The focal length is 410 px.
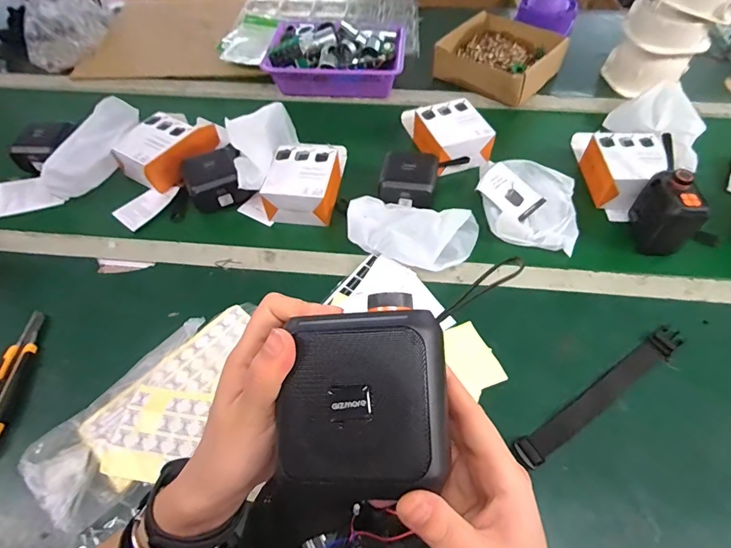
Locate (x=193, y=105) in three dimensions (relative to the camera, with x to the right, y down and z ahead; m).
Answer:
(-0.366, -0.361, 0.898)

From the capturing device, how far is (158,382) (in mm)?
506

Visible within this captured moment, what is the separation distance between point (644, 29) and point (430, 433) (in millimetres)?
916

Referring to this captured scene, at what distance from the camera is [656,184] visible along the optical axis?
1.833 ft

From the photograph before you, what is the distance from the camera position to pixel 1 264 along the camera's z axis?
2.191ft

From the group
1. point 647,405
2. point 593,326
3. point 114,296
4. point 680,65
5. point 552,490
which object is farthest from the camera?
point 680,65

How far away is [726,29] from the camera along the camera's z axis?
922mm

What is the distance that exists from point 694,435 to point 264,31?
1.083 m

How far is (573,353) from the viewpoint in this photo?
1.654ft

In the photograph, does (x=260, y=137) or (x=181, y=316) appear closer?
(x=181, y=316)

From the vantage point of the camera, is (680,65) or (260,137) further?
(680,65)

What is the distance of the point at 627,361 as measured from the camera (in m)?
0.494

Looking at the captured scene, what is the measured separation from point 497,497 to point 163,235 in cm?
64.9

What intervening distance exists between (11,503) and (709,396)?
76.1 centimetres

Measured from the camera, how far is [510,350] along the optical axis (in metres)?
0.510

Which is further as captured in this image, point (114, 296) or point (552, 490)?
point (114, 296)

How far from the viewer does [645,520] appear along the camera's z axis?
15.53 inches

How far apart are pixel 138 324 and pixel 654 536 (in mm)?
629

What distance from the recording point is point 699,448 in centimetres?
43.2

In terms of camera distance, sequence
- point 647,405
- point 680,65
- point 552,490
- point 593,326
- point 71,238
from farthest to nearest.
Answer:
point 680,65 → point 71,238 → point 593,326 → point 647,405 → point 552,490

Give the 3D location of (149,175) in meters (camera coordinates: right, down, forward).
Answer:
(-0.356, -0.163, 0.695)

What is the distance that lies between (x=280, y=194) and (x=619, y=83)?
72.4 cm

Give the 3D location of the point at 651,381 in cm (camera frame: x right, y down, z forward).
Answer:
(33.9, 12.7, 47.8)
